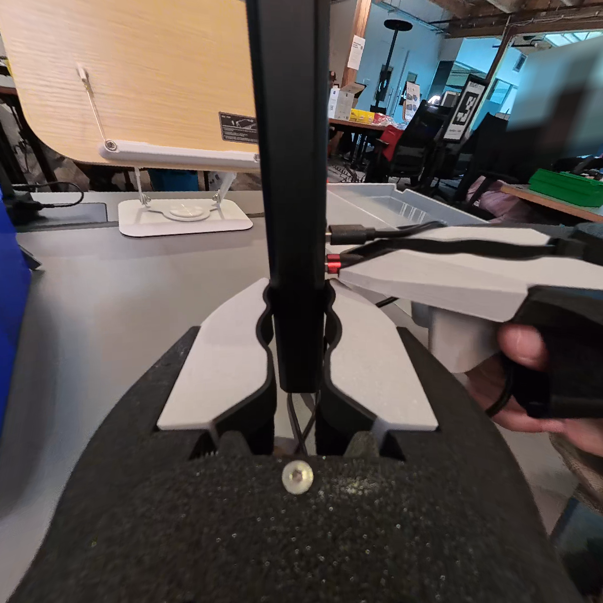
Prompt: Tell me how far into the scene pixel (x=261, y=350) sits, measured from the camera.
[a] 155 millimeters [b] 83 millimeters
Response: [b]

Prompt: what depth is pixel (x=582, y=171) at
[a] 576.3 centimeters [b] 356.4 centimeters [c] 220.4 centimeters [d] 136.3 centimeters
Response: [d]

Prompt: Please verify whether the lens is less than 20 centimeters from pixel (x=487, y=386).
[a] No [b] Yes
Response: [b]

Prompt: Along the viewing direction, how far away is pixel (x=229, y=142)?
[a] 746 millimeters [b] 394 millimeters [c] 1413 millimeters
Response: [b]

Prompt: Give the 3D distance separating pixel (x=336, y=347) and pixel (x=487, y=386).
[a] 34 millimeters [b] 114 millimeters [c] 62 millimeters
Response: [b]

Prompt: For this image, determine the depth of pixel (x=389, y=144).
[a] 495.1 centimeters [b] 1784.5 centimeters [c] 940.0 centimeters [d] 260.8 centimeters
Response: [d]

